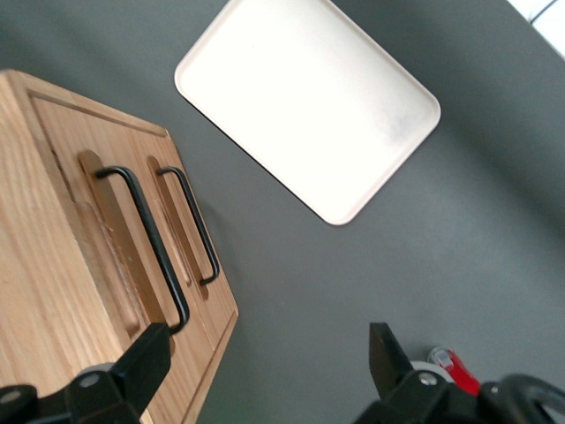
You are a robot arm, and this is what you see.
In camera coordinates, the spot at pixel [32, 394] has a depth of 9.5 centimetres.
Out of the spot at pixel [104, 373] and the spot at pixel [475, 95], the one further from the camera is the spot at pixel [475, 95].
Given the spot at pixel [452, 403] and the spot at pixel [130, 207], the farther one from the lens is the spot at pixel [130, 207].
